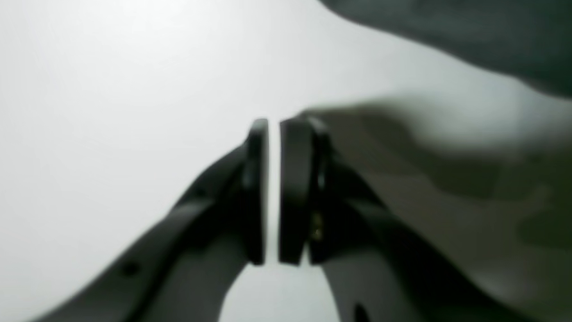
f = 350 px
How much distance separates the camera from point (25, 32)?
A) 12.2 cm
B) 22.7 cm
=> A
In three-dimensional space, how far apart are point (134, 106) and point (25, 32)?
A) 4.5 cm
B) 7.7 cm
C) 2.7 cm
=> A
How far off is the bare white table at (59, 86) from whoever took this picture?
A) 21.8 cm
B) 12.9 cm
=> B
